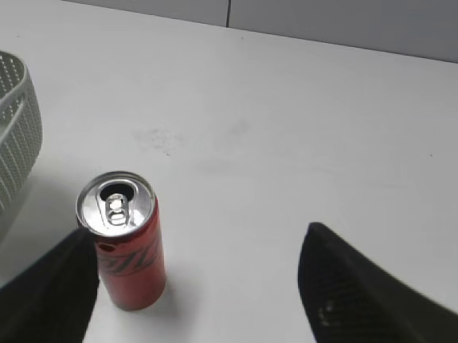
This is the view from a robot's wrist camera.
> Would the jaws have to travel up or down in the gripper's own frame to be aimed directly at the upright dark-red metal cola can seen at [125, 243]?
down
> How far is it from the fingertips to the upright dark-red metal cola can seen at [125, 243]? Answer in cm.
14.1cm
